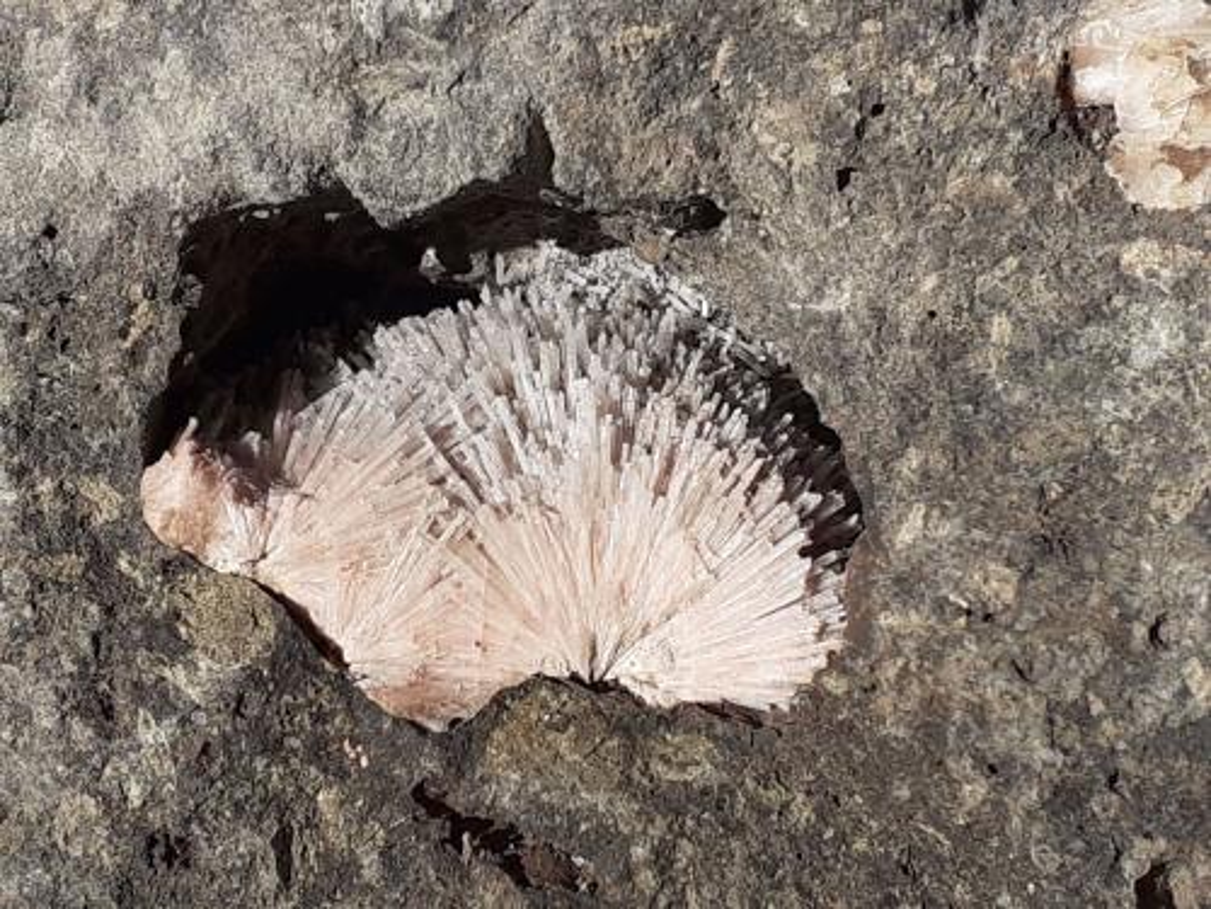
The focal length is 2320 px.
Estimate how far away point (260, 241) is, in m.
0.21
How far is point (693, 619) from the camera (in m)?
0.19
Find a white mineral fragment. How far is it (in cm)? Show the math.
Position in the image: (536, 505)
Edges: (144, 486), (851, 524)
Size in the image = √((851 - 144)² + (524 - 486)²) = 708 px
True size ≈ 6.0 cm
Distance from the camera = focal length · true size / size in the image = 2320 · 6.0 / 708 = 19.7 cm
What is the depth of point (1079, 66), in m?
0.18
